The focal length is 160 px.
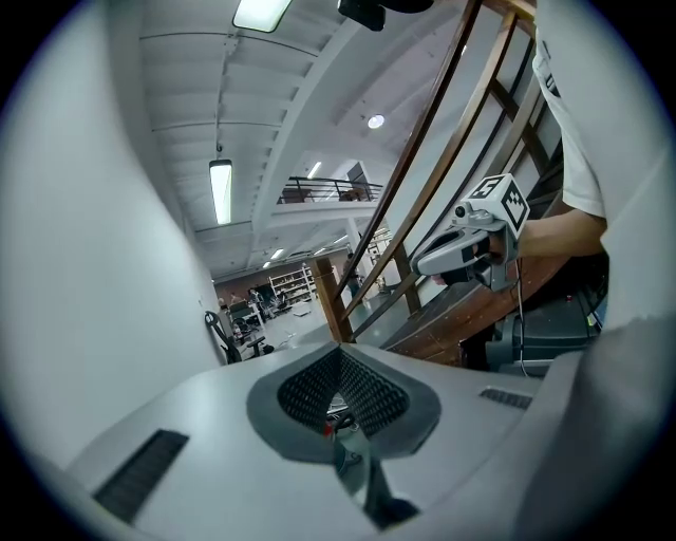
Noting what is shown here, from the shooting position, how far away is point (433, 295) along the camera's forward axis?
6.690 feet

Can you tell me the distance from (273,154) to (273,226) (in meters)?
1.777

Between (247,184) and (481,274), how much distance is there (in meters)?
2.464

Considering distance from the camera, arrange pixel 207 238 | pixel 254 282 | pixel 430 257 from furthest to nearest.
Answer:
1. pixel 254 282
2. pixel 207 238
3. pixel 430 257

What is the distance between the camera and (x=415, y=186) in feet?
6.327

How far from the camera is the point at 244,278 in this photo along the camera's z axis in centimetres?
515.3

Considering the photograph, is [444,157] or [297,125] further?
[297,125]

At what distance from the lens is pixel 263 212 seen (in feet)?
8.002

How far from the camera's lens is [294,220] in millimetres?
3346

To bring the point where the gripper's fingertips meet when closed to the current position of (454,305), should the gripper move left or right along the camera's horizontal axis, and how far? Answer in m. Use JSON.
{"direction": "right", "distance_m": 0.619}

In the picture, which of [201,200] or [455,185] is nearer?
[455,185]

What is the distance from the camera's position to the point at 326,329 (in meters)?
3.276

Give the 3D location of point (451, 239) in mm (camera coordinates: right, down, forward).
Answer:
(183, -46, 220)

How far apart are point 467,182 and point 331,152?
175.11 inches

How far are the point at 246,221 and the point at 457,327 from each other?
353.3cm

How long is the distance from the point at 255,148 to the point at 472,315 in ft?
7.349

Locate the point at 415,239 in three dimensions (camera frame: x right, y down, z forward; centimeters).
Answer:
(111.1, -40.4, 209.4)

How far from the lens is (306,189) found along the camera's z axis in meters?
3.963

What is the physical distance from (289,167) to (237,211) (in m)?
1.419

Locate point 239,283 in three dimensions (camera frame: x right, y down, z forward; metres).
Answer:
(-3.467, 0.565, 5.083)

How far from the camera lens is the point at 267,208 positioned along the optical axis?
2.356 metres

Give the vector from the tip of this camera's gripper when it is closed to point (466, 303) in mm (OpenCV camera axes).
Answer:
(647, 130, 555)

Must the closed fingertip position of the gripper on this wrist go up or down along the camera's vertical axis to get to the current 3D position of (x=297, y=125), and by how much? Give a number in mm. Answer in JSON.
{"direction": "up", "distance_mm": 1276}

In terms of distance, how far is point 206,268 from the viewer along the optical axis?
2.804 metres

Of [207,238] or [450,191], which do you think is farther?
[207,238]

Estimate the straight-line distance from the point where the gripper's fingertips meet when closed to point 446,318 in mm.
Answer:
919

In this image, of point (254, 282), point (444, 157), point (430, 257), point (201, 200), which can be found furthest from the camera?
point (254, 282)
